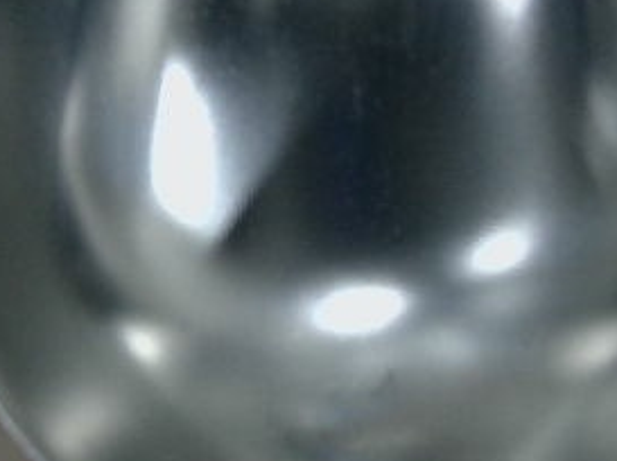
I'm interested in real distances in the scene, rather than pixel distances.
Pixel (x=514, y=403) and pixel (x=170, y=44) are 2.0in apart.
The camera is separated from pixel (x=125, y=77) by 4.4in.
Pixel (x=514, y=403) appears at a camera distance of 4.2in.
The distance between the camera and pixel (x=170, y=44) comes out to 4.3in.
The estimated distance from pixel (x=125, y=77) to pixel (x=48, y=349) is 1.2in.
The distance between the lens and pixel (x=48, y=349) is 4.4in.
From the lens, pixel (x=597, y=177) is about 4.5in away.
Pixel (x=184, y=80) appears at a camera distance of 4.3in.
